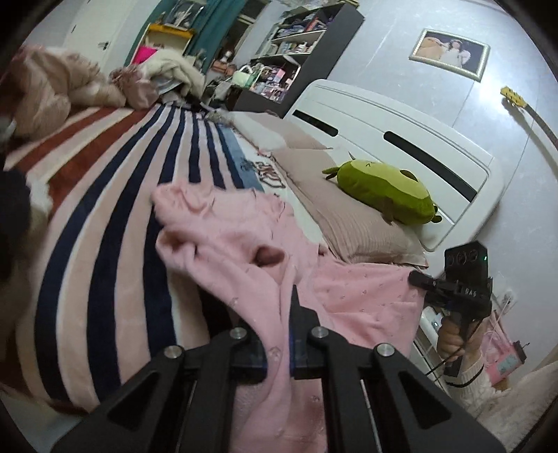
the striped blanket at x=105, y=216 ↔ the green plush toy at x=380, y=192 distance:
70 centimeters
distance from camera to the white headboard at x=401, y=125:
81 centimeters
deeper object, the striped blanket at x=105, y=216 vs the green plush toy at x=380, y=192:
The green plush toy
closer to camera (the ribbed beige pillow at x=349, y=223 vs the spot at pixel x=150, y=92):
The ribbed beige pillow at x=349, y=223
the spot at pixel x=148, y=356 distance from viewpoint:
16 centimeters
straight-line distance the spot at pixel x=148, y=356 to the white headboard at x=401, y=125:
118 centimeters
the spot at pixel x=315, y=81 to the ribbed beige pillow at x=349, y=223 straight line:
142 centimeters
true distance the spot at pixel x=197, y=316 to the spot at pixel x=381, y=200:
60 centimeters
